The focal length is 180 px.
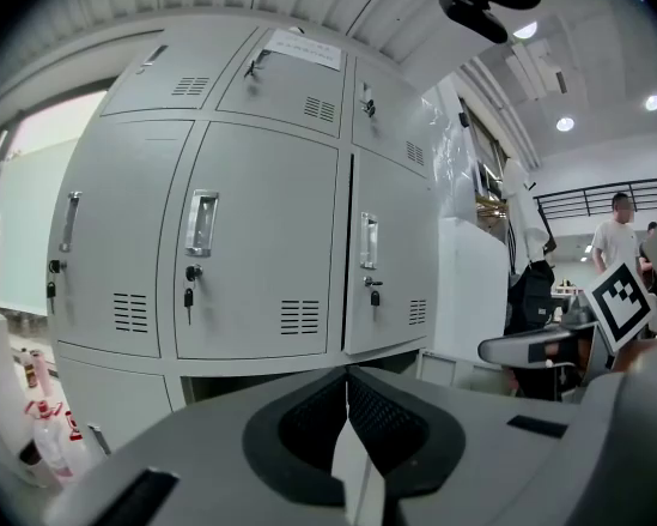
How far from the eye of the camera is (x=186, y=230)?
0.821 feet

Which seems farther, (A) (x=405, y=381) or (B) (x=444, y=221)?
(B) (x=444, y=221)

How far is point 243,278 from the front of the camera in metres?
0.28

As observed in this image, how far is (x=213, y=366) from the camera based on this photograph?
24.6cm

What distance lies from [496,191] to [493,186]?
10.6 cm

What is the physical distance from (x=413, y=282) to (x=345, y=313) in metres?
0.19

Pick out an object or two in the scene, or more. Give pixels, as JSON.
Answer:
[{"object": "paper sheet", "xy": [304, 48]}]

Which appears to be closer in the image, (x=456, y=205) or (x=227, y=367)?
(x=227, y=367)

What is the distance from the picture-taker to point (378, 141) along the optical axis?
1.336 ft

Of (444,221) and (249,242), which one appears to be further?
(444,221)

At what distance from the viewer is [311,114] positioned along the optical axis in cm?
34.4

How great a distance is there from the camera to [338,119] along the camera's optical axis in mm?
368

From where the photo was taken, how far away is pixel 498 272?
534 mm

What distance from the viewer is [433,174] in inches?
18.98

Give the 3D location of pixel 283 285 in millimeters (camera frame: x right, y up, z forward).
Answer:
(-77, -38, 302)

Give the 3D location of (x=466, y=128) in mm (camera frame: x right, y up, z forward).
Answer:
(1625, 1695, 1593)

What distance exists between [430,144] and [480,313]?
0.59 m

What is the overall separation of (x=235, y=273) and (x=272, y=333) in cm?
11.6
